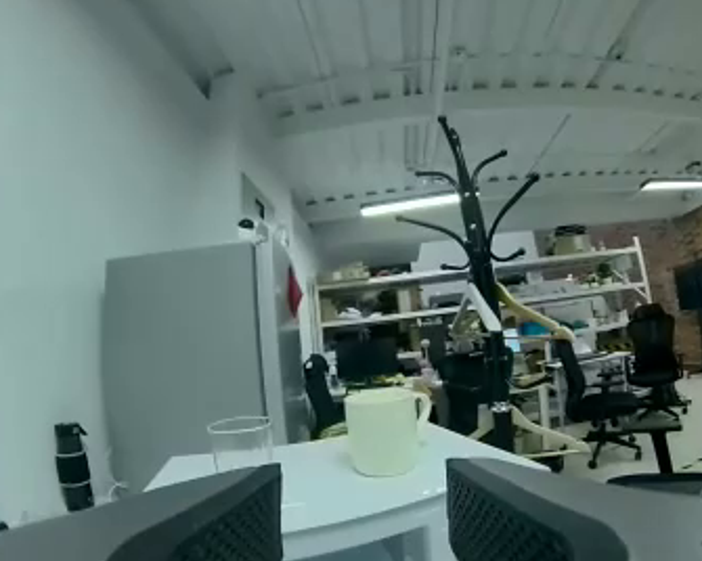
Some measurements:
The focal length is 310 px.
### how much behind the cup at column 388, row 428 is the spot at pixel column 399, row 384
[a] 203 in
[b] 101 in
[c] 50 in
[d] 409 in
[b]

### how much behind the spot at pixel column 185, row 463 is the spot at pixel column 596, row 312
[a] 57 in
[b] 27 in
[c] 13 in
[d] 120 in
[d]

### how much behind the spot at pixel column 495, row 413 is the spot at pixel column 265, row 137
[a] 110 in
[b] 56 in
[b]

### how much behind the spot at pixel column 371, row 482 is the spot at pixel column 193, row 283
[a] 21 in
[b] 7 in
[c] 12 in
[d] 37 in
[a]

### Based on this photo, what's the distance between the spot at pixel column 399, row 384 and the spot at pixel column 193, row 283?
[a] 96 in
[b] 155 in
[a]

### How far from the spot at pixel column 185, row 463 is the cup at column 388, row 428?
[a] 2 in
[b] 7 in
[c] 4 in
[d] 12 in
[d]

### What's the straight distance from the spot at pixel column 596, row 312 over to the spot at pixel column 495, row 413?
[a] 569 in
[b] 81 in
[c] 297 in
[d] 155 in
[d]

